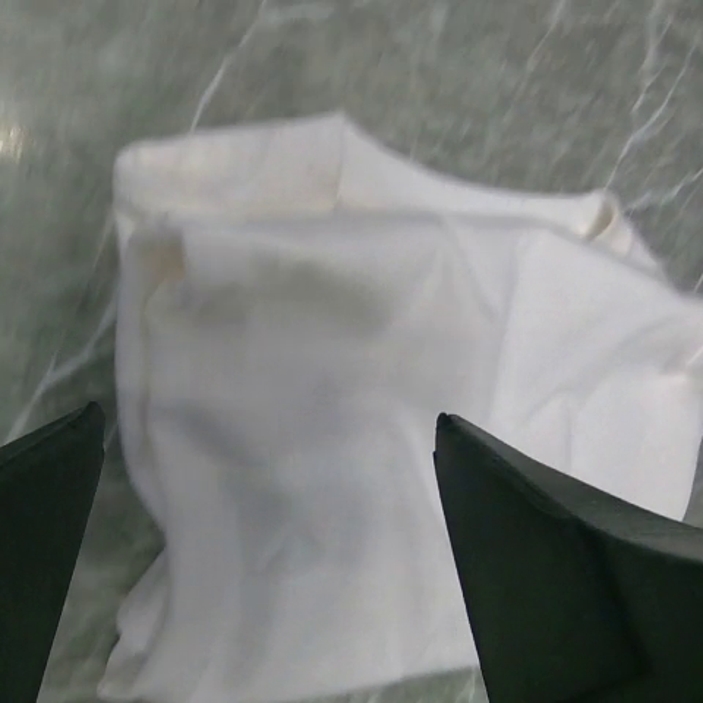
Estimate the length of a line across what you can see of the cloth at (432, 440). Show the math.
Real size ~ 22.3 cm
Endpoints: (425, 672), (441, 176)
Size in the image = sqrt((441 - 425)**2 + (672 - 176)**2) = 496 px
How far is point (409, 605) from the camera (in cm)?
24.6
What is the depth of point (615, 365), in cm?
28.0
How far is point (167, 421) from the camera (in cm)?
19.4
